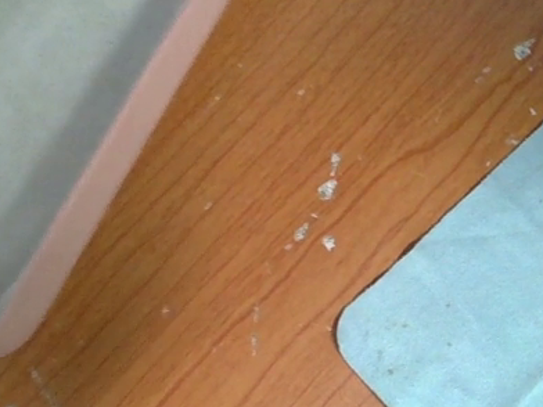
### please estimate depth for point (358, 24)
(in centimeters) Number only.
18.4

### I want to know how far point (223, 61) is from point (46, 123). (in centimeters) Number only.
5.8

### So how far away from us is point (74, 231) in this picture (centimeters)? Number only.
15.8

